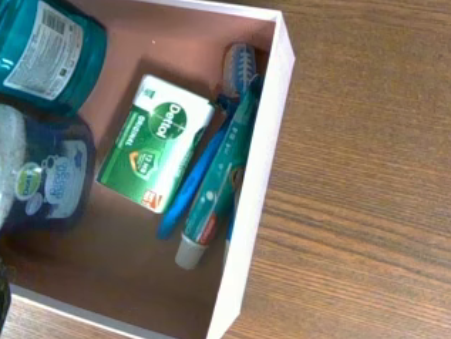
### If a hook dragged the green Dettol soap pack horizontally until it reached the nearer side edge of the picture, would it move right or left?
left

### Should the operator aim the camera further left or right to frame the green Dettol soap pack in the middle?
left

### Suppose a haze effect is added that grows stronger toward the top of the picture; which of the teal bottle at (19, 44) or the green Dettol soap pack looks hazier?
the teal bottle

